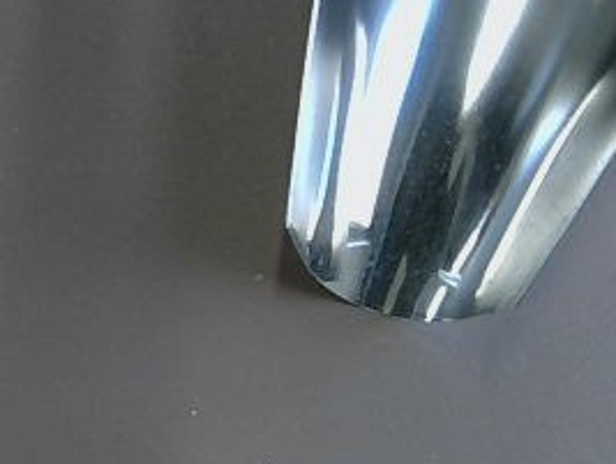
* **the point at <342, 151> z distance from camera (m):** 0.303
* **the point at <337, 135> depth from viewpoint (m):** 0.303
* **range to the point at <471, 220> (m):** 0.302
